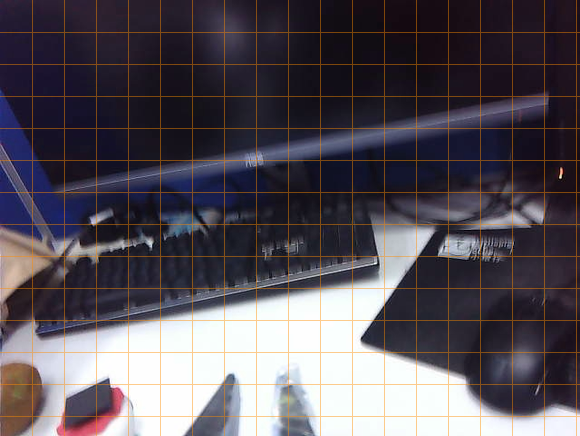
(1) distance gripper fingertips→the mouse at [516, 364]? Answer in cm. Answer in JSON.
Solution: {"estimate_cm": 25.5}
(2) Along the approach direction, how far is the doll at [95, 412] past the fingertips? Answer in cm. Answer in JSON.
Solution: {"estimate_cm": 12.4}
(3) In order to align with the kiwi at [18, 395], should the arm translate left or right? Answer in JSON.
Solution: {"estimate": "left"}
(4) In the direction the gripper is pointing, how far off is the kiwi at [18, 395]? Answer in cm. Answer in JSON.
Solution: {"estimate_cm": 17.1}
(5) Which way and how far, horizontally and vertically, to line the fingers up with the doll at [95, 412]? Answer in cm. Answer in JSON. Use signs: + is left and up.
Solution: {"left_cm": 14.4, "up_cm": -20.6}
